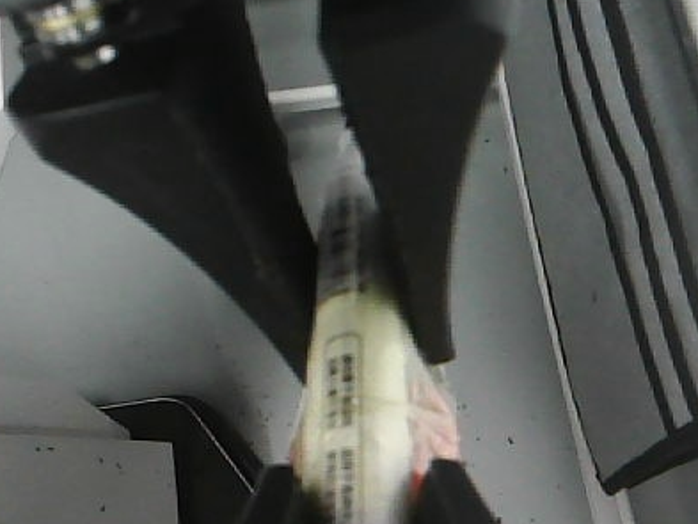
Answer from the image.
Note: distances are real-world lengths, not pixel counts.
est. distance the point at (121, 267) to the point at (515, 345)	0.542 metres.
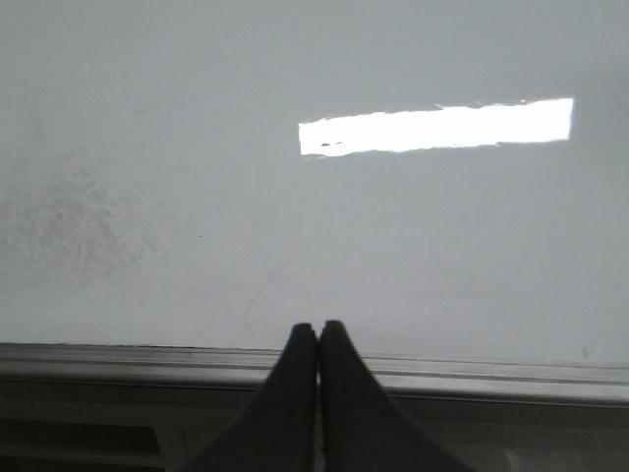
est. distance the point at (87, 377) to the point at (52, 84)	0.218 metres.
